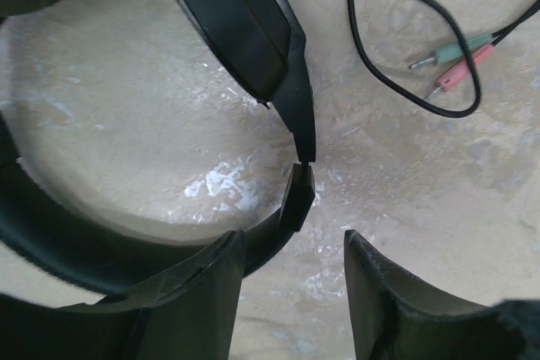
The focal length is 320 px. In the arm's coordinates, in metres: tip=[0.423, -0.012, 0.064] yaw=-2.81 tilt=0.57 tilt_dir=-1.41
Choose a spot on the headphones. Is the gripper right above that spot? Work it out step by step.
Headphones: at (103, 260)
Spot straight below the gripper: (293, 232)
Error right in the image: about -0.098 m
Error up in the image: about -0.019 m
Image right, in the arm's axes = (cos(yaw), sin(yaw)) = (cos(-2.81), sin(-2.81)) = (-0.946, -0.326)
Image up, in the arm's axes = (-sin(yaw), cos(yaw)) = (0.326, -0.946)
Move = error right * image right + error up * image up = -0.098 * (-0.946, -0.326) + (-0.019) * (0.326, -0.946) = (0.087, 0.050) m
New position = tip + move = (0.423, -0.012) + (0.087, 0.050) = (0.510, 0.038) m
Distance to move = sqrt(0.087^2 + 0.050^2) = 0.100 m
Lined up (within 0.02 m)? 0.100 >= 0.02, so no
